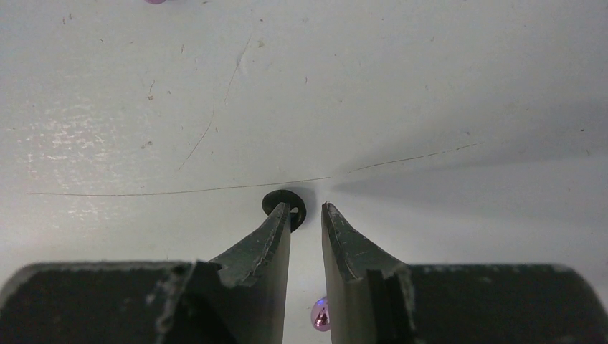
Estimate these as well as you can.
Looking at this photo, what's the depth of point (173, 132)? Answer: 16 cm
Looking at this photo, what's the depth of point (518, 165)? Answer: 15 cm
Looking at this photo, what's the depth of point (573, 239)? Answer: 16 cm
Looking at this photo, what's the depth of point (437, 167)? Answer: 16 cm
